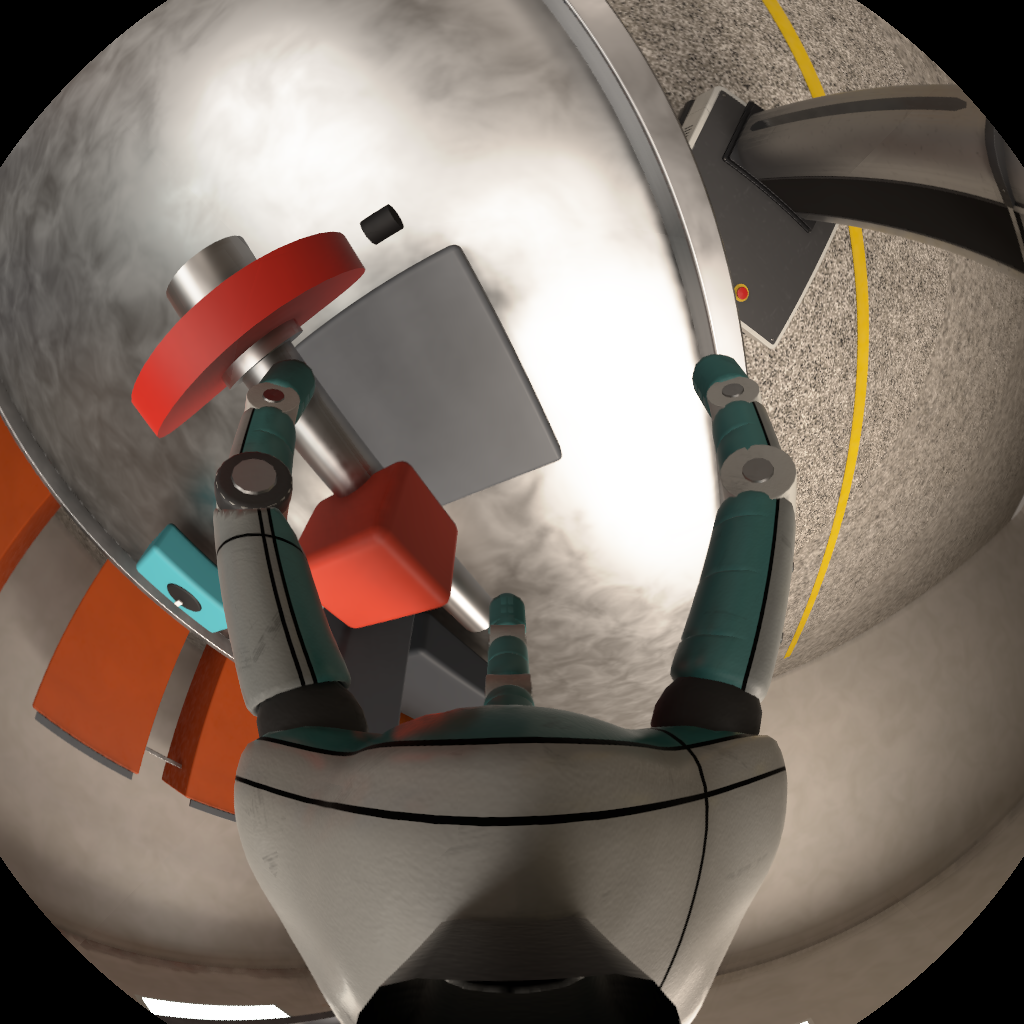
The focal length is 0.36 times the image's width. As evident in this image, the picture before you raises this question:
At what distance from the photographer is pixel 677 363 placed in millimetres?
263

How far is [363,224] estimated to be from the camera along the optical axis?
0.08 meters

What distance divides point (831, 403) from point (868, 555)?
1.66 meters

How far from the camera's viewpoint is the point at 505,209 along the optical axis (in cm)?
18.9

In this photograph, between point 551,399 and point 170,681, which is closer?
point 551,399

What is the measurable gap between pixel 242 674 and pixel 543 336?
10.51 inches

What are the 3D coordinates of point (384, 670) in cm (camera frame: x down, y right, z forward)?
(8.1, -6.5, 17.1)

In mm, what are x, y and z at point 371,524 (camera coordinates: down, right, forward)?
(4, -45, 114)

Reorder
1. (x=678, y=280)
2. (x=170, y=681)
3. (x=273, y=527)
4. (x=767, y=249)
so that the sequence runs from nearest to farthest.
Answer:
(x=273, y=527), (x=678, y=280), (x=767, y=249), (x=170, y=681)

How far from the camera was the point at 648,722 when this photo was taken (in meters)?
0.90

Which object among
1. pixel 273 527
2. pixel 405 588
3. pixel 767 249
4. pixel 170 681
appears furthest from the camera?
pixel 170 681

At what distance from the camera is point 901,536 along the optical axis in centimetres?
173.1

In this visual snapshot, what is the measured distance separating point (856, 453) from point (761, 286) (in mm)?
1266

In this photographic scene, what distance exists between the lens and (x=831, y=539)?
167.4cm

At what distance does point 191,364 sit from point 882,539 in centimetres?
323.1

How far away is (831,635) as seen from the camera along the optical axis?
2681 mm

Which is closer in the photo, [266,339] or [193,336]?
[193,336]

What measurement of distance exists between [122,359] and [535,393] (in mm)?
437

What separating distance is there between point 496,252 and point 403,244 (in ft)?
0.21

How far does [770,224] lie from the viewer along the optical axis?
55.4 cm

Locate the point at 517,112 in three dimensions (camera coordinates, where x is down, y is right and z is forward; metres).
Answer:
(-0.257, 0.004, 0.139)

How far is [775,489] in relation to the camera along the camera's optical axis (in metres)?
0.06

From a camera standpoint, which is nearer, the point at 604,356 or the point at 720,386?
the point at 720,386
